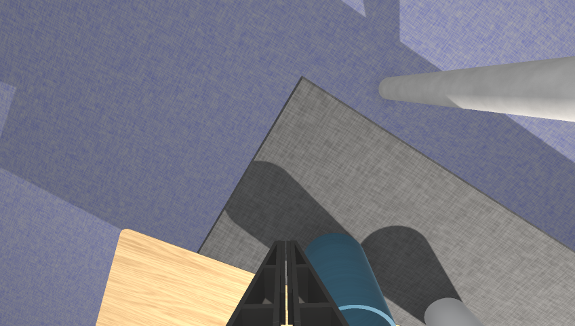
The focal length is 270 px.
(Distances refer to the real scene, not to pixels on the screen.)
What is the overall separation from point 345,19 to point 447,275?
1.041m

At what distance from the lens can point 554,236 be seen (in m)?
1.306

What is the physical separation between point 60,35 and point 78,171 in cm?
58.0

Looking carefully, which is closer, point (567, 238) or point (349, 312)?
point (349, 312)

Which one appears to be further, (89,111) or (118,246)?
(89,111)

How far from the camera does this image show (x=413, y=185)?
272mm

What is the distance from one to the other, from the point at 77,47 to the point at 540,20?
185.0 centimetres

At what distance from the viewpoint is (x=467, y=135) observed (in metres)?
1.188

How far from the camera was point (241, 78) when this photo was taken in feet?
3.756

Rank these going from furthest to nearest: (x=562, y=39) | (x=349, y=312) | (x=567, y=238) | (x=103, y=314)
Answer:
(x=567, y=238) > (x=562, y=39) > (x=103, y=314) > (x=349, y=312)

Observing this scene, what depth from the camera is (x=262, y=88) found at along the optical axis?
3.786 feet

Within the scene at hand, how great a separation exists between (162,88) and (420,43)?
3.543ft

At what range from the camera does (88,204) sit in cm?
131.1

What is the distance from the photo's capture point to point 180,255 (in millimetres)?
298

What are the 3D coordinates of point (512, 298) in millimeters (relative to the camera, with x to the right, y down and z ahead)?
(251, 151, 305)

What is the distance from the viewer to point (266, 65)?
112.9 centimetres

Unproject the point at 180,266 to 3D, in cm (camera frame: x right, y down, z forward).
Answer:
(-11.8, 11.4, 30.2)
